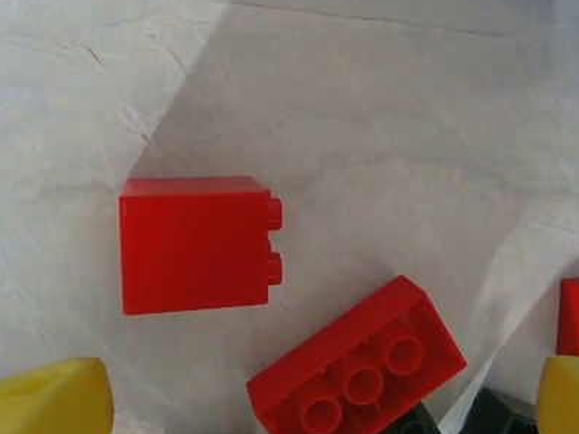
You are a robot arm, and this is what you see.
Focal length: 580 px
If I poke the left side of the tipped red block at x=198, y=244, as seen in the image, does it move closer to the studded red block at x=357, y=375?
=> yes
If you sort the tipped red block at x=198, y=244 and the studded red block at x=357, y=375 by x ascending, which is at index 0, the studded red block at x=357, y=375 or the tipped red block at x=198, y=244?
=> the tipped red block
